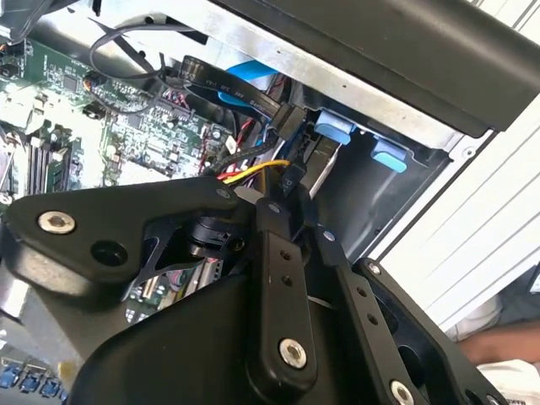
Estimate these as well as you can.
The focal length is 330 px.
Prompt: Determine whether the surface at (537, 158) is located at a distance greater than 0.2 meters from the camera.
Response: Yes

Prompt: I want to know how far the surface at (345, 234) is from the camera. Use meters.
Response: About 0.224 meters.

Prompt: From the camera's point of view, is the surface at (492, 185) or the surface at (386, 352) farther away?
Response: Looks like the surface at (492, 185).

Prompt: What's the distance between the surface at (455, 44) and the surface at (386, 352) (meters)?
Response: The distance is about 0.111 meters.

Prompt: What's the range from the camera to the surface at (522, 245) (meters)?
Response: Its depth is about 0.390 meters.

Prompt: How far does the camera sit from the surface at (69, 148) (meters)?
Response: Around 0.322 meters.

